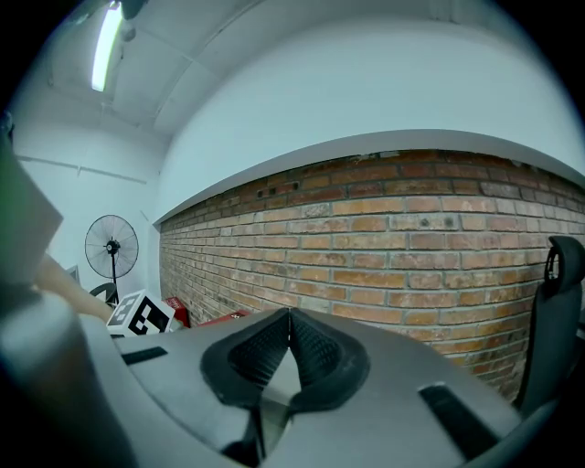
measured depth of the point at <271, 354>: 7.7 cm
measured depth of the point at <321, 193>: 48.2 cm
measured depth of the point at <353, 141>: 32.2 cm
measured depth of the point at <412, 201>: 33.4 cm
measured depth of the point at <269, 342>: 7.7 cm
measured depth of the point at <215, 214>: 81.1 cm
